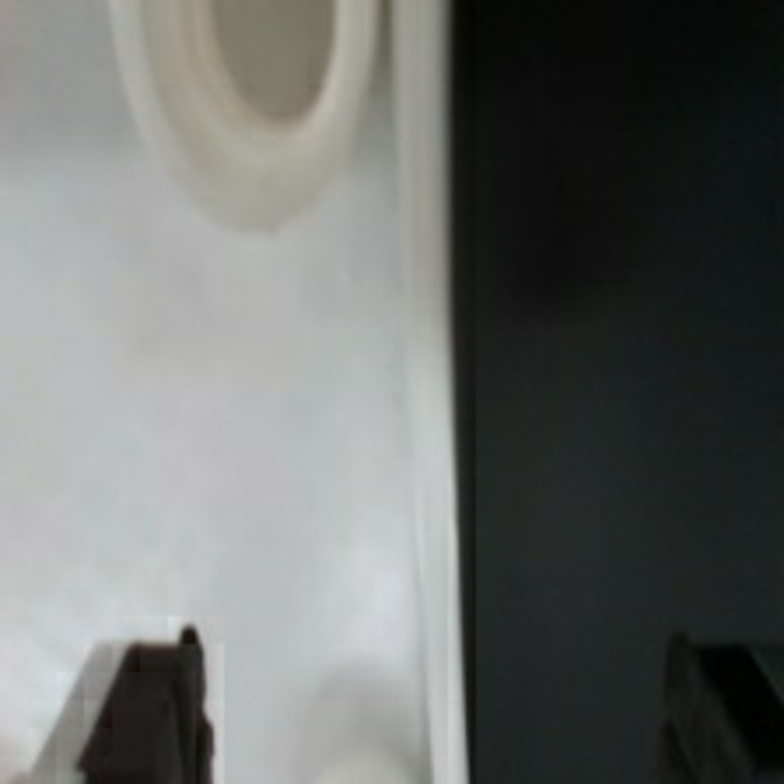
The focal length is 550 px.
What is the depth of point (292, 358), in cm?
12.5
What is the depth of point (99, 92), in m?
0.110
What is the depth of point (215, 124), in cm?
10.8
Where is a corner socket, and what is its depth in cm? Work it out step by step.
Position in the image: (253, 89)
Endpoints: (134, 115), (362, 115)
Apparent size = 362 - 134 = 228 px
Real size ≈ 4.4 cm
Distance from the camera = focal length · real size / apparent size = 550 · 4.4 / 228 = 10.6 cm
